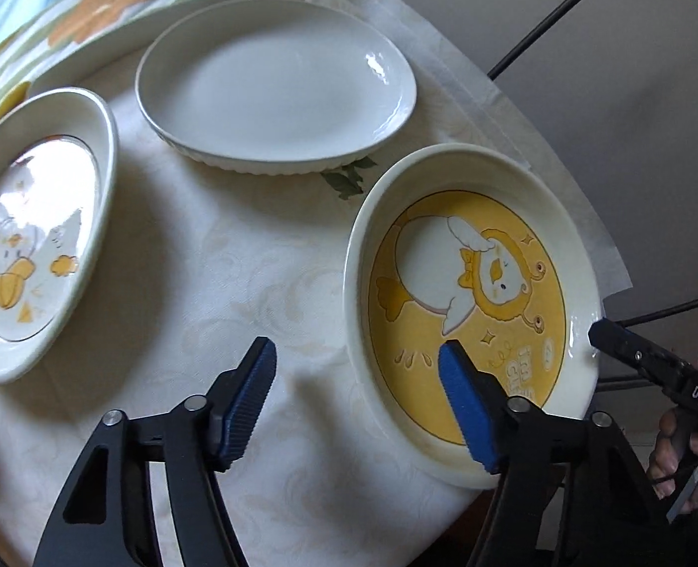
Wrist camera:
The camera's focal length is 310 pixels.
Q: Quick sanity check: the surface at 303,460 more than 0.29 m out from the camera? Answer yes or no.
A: No.
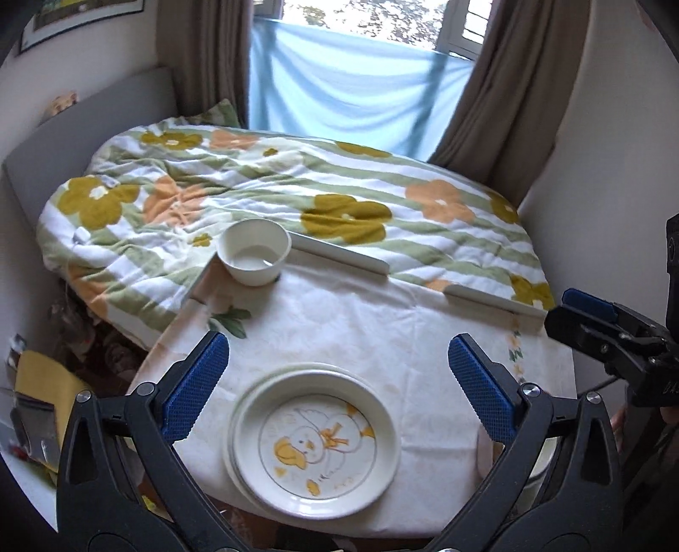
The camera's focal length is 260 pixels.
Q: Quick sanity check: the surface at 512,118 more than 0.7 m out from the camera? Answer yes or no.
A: Yes.
